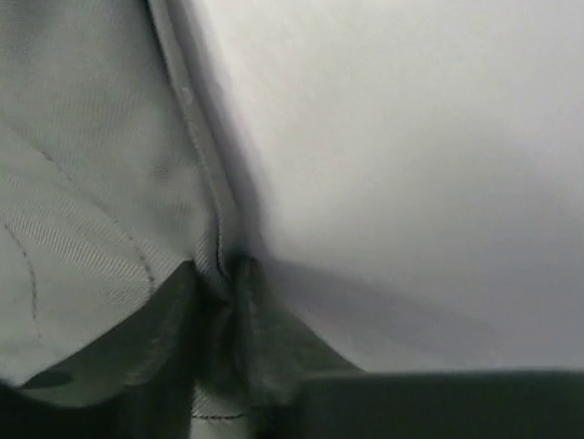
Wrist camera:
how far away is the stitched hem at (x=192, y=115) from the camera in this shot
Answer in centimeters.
The depth is 13.3 cm.
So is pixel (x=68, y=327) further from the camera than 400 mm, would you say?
no
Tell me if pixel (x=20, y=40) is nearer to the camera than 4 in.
no
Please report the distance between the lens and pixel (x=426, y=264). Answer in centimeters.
Looks like 12.4 cm.
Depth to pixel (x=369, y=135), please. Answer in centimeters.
It's 11.5 cm away.
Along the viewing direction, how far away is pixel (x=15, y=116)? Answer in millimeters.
I'd say 145 mm.
